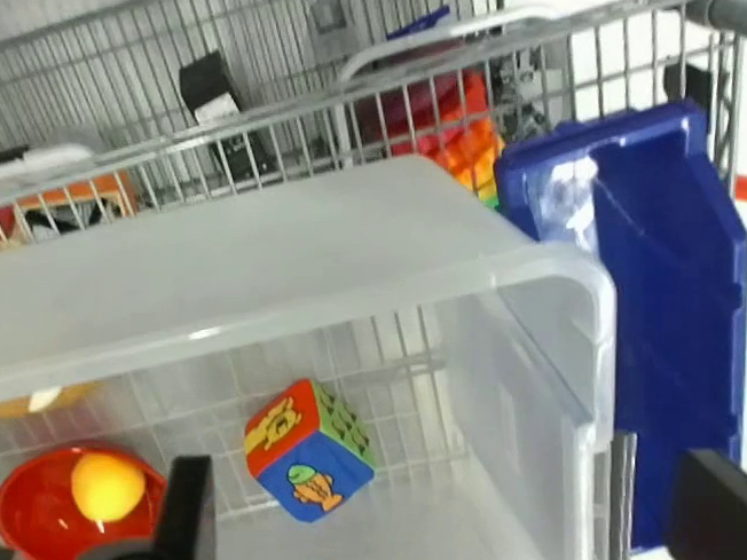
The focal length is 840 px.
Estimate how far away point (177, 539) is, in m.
0.127
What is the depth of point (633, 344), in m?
0.745
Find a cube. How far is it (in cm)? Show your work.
Location: (308, 448)
Edges: (267, 405), (351, 495)
Apparent size = sqrt((351 - 267)^2 + (495 - 405)^2) = 123 px
True size: about 10.9 cm
Depth = focal length * true size / apparent size = 840 * 10.9 / 123 = 74.4 cm
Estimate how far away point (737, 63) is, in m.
0.653
